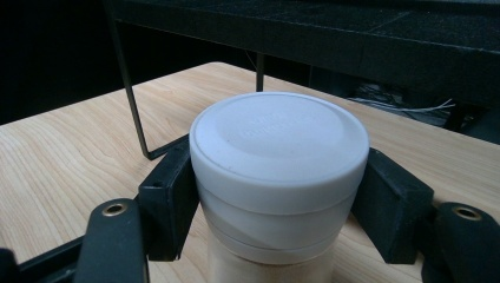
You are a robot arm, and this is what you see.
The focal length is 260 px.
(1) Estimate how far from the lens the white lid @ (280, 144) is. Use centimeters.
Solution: 7.6 centimeters
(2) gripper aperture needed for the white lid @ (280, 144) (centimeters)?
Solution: 5.2 centimeters
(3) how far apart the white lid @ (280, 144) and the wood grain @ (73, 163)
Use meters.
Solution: 0.312 meters
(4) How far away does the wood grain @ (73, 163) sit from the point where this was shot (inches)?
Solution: 11.8 inches
